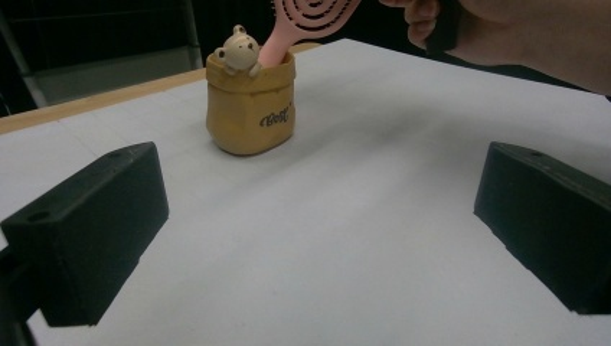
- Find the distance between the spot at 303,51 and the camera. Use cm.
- 58 cm.
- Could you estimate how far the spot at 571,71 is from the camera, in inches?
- 9 in.
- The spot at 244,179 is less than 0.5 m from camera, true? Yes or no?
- Yes.
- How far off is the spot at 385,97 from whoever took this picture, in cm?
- 41 cm.
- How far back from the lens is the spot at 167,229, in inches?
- 8 in.
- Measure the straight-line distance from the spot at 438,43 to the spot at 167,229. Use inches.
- 10 in.
